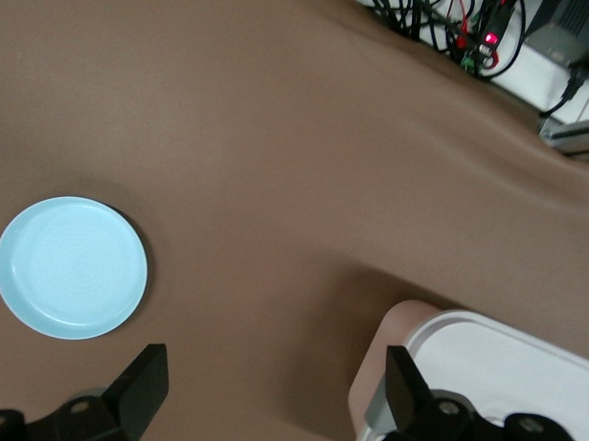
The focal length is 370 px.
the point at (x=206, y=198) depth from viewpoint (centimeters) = 49.9
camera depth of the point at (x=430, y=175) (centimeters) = 52.0
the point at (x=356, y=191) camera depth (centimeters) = 51.4
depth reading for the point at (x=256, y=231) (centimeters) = 50.7
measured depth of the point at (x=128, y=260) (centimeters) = 49.2
